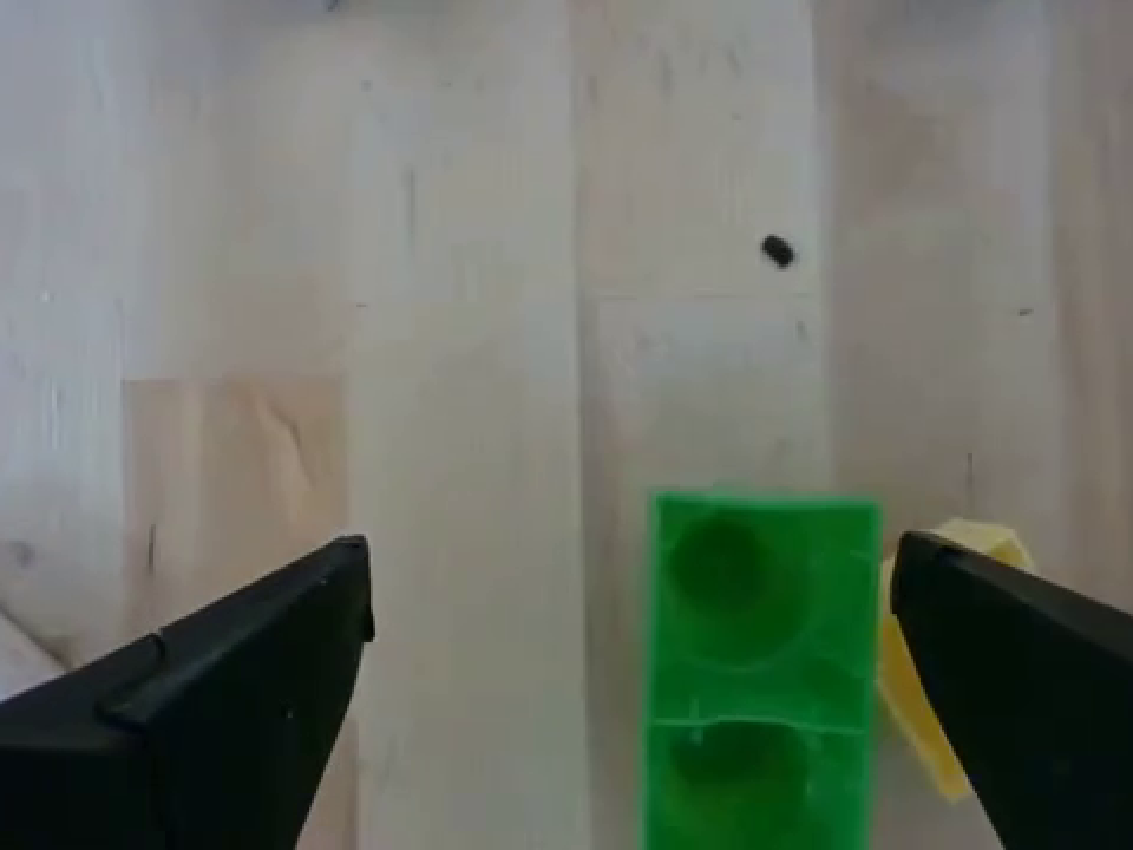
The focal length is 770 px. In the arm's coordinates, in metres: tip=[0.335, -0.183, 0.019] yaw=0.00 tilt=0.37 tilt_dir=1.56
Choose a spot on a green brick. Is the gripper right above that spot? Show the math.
Green brick: pixel (765, 662)
Where the gripper would land: (639, 565)
Gap right in the picture ≈ 0.017 m
Gap up in the picture ≈ -0.013 m
Picture right, in the arm's axes = (cos(yaw), sin(yaw)) = (cos(0.00), sin(0.00)) = (1.000, 0.000)
Picture up, in the arm's axes = (-sin(yaw), cos(yaw)) = (0.000, 1.000)
Move = gap right × picture right + gap up × picture up = 0.017 × (1.000, 0.000) + (-0.013) × (0.000, 1.000) = (0.017, -0.013) m
Target = tip + move = (0.335, -0.183) + (0.017, -0.013) = (0.352, -0.196) m
Length of the move = √(0.017² + (-0.013)²) = 0.021 m
Lined up (within 0.02 m)? 0.021 ≥ 0.02, so no
